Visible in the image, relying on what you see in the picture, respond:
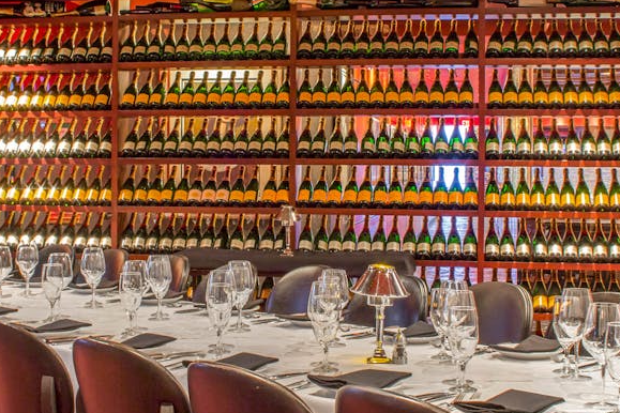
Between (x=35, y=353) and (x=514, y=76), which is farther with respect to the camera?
(x=514, y=76)

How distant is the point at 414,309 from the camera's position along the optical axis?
4.08m

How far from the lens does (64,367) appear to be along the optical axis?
250 cm

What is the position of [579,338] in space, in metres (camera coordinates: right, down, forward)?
(0.70, 0.34, 2.49)

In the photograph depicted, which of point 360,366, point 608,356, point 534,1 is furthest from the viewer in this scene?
point 534,1

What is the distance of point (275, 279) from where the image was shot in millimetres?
5868

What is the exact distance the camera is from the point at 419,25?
6201 millimetres

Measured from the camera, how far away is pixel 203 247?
20.1 ft

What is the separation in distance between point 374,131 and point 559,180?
1227mm

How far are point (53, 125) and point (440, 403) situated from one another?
493cm

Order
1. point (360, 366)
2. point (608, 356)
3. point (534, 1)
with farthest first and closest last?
point (534, 1) > point (360, 366) > point (608, 356)

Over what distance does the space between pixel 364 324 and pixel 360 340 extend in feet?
2.24

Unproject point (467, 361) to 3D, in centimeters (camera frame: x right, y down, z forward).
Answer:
(41, 41, 252)

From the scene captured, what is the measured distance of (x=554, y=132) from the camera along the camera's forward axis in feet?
19.6

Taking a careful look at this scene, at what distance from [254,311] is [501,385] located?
143 cm

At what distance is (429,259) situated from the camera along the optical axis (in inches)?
235

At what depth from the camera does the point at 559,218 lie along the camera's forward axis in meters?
5.99

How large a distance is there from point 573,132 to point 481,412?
4064mm

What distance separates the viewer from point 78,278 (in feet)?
15.5

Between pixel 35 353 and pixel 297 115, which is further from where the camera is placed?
pixel 297 115

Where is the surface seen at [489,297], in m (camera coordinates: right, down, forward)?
(0.72, 0.36, 3.82)

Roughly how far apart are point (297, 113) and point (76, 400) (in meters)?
3.92
